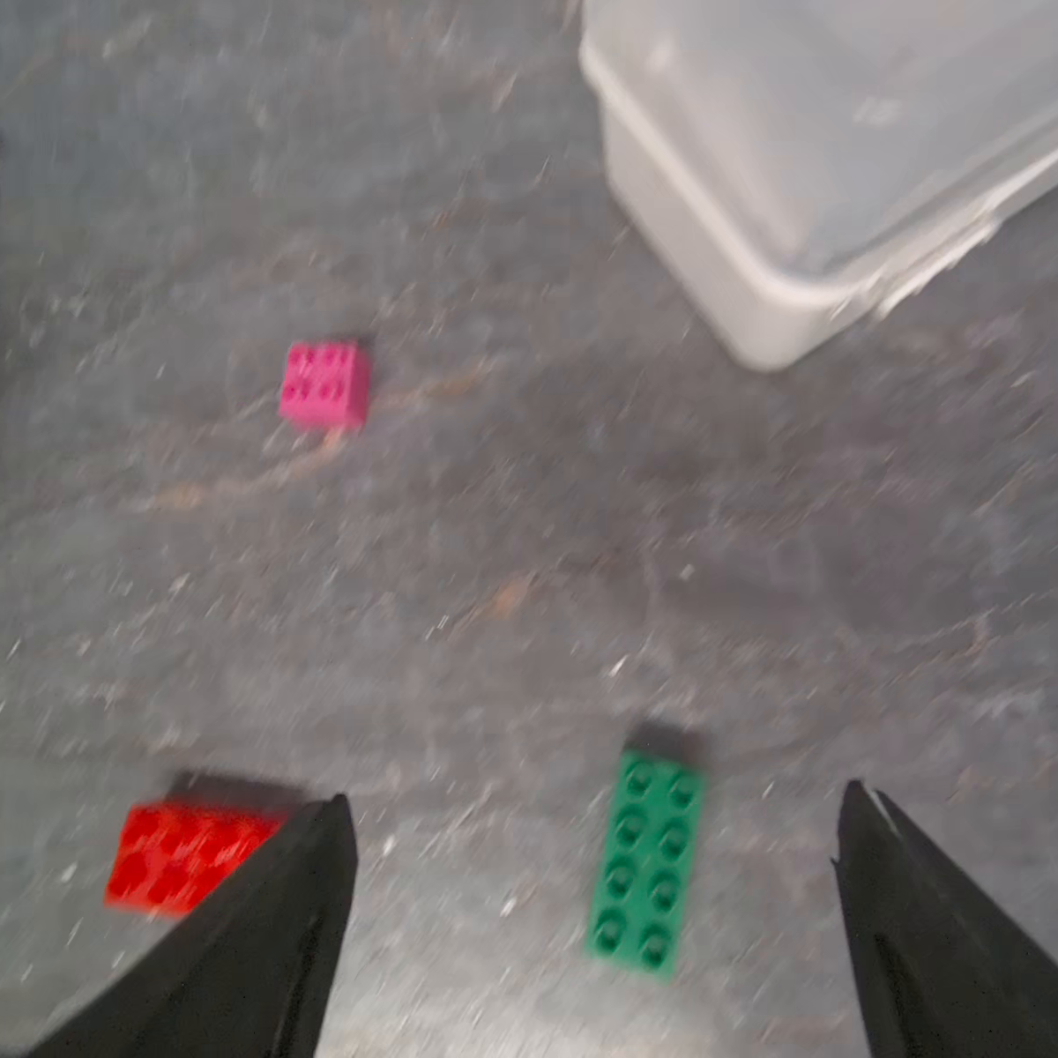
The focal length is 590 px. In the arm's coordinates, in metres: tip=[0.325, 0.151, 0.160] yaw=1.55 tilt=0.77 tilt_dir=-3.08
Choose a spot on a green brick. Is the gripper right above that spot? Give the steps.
Green brick: pixel (653, 809)
Going straight down, the gripper lands at: (615, 766)
Error right in the image ≈ 0.014 m
Error up in the image ≈ -0.013 m
Image right, in the arm's axes = (cos(yaw), sin(yaw)) = (cos(1.55), sin(1.55)) = (0.021, 1.000)
Image up, in the arm's axes = (-sin(yaw), cos(yaw)) = (-1.000, 0.021)
Move = error right · image right + error up · image up = 0.014 · (0.021, 1.000) + (-0.013) · (-1.000, 0.021) = (0.013, 0.014) m
Target = tip + move = (0.325, 0.151) + (0.013, 0.014) = (0.338, 0.165) m
Length of the move = √(0.013² + 0.014²) = 0.019 m
Lined up (within 0.02 m)? 0.019 < 0.02, so yes
